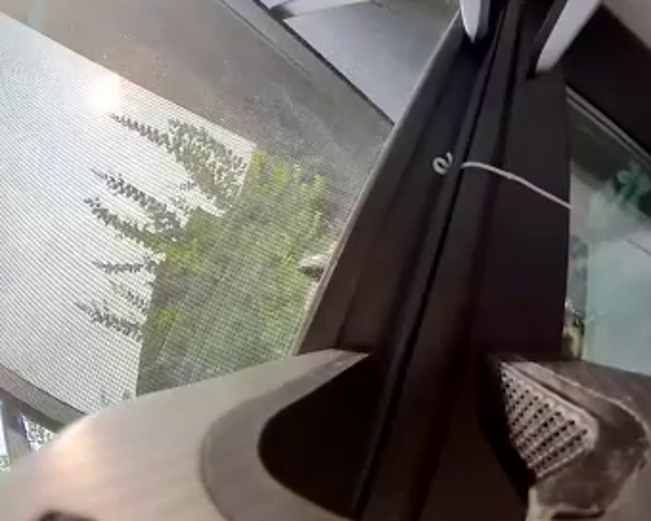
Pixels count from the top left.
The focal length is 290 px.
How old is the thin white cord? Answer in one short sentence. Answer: I can't tell its age from the photo.
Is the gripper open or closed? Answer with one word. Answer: Open
Find the depth of point (454, 104). Answer: About 117mm.
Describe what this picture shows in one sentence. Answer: A tilted close-up shows a dark frame beside a mesh screen with green leafy plants visible through it, and parts of a gripper along the bottom.
Figure out whether point (621, 81) or point (408, 276) is nearer the camera. Answer: Point (408, 276).
Who's farther from the camera here, the bar at pixel (466, 211) or point (261, 303)? Answer: Point (261, 303).
Between point (184, 242) and point (523, 71), which is nearer the lens? Answer: Point (523, 71).
